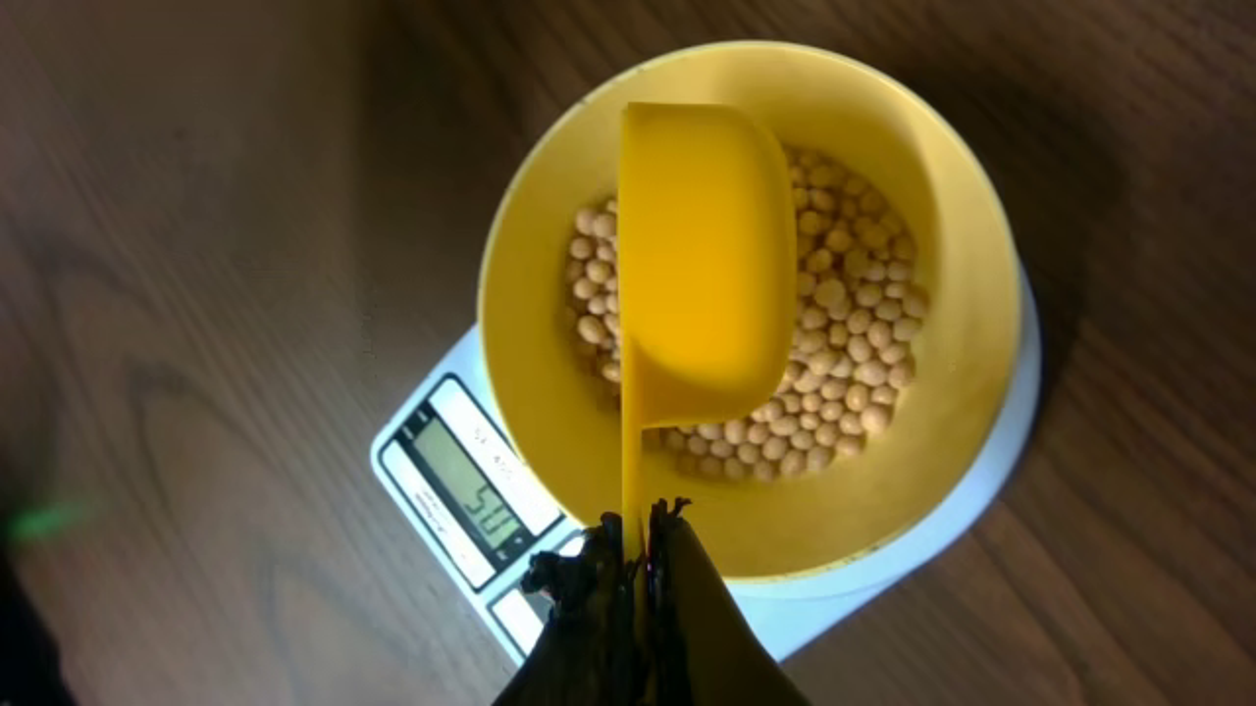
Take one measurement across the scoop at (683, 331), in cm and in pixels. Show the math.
Actual span: about 2.8 cm
Edges: (621, 331), (791, 331)
Apparent span = 791 - 621 = 170 px
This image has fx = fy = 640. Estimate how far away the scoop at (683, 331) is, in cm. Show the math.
Distance from the camera = focal length * actual span / apparent span = 640 * 2.8 / 170 = 10.5 cm
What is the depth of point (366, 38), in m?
0.260
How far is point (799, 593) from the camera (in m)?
0.185
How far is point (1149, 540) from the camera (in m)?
0.187
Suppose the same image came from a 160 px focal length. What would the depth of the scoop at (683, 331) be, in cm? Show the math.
Distance from the camera = focal length * actual span / apparent span = 160 * 2.8 / 170 = 2.6 cm
